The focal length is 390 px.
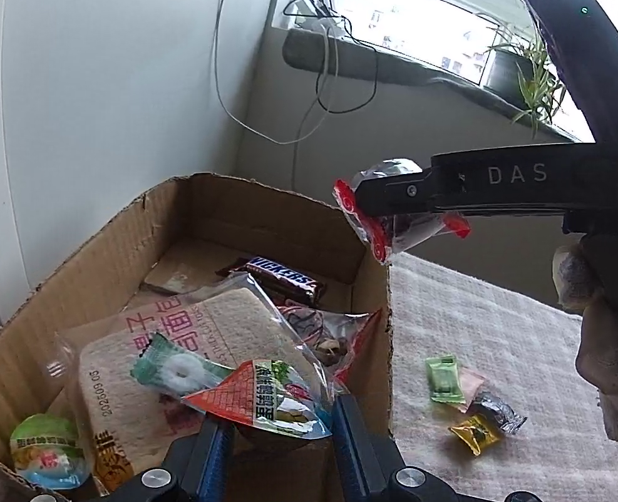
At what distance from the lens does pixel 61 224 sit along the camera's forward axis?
24.1 cm

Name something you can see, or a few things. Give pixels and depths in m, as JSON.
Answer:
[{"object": "jelly cup", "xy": [50, 450], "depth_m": 0.123}, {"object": "mint candy", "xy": [181, 372], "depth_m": 0.147}, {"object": "bread pack", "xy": [115, 389], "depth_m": 0.137}, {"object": "red-and-green sealed snack cup", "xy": [269, 400], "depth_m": 0.106}, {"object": "windowsill", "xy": [416, 72], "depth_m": 0.664}, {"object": "dark brown cake", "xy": [385, 228], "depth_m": 0.184}]

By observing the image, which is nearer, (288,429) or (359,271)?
(288,429)

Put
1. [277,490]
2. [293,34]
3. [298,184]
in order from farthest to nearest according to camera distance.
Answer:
[298,184] > [293,34] > [277,490]

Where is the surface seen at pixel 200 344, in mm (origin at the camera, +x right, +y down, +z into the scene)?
(-49, 41, 164)

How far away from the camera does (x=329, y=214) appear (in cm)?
30.6

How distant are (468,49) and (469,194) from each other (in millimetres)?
1503

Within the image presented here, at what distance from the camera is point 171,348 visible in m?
0.155

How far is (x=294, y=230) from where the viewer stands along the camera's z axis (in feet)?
1.042

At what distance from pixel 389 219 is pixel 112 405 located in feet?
0.490

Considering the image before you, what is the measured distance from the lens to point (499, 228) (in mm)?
780

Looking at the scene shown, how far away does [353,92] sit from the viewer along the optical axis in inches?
27.57

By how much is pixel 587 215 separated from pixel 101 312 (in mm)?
253

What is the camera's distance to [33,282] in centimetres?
21.6

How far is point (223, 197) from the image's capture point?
1.025ft

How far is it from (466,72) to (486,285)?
4.120ft

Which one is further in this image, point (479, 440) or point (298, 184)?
point (298, 184)

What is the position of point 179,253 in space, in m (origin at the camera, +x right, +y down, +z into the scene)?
(-0.104, 0.000, 0.300)
